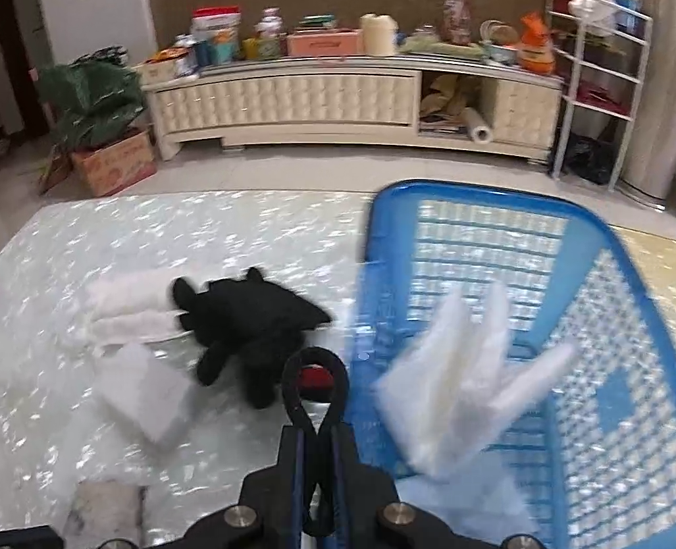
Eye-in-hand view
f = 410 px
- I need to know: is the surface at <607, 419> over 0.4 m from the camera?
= no
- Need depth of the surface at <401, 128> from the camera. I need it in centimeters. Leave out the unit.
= 152.2
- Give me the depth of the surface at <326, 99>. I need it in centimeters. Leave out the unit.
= 147.6
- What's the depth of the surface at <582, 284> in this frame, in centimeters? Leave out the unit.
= 26.2
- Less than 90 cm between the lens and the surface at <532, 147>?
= no
